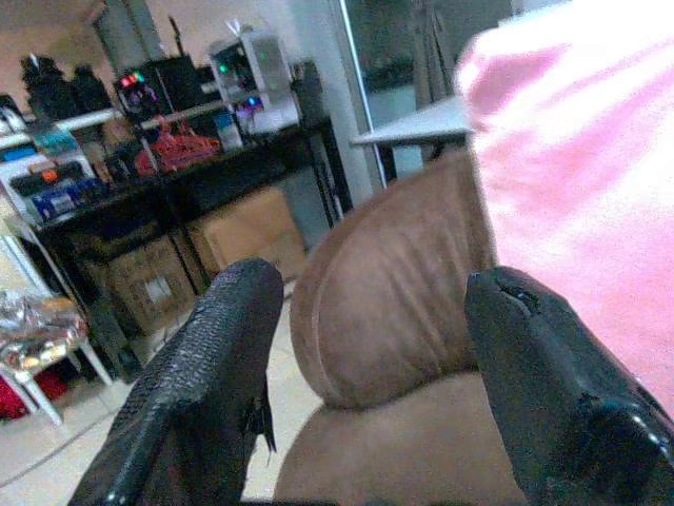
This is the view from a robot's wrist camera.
**Question:** please estimate depth for the point at (418, 432)
Measure in millimetres. Roughly is fine. Number only.
**Answer:** 627

**Question:** please estimate depth for the point at (483, 288)
Measure in millimetres. Roughly is fine. Number only.
**Answer:** 94

**Question:** please estimate depth for the pillow at (580, 178)
Measure in millimetres. Roughly is fine. Number only.
**Answer:** 218

**Question:** please estimate depth for the point at (323, 481)
Measure in millimetres. Roughly is fine. Number only.
**Answer:** 595

**Question:** please estimate depth for the point at (629, 28)
Measure in millimetres. Roughly is fine. Number only.
**Answer:** 187

**Question:** please estimate depth for the point at (421, 248)
Measure in millimetres. Roughly is fine. Number only.
**Answer:** 702

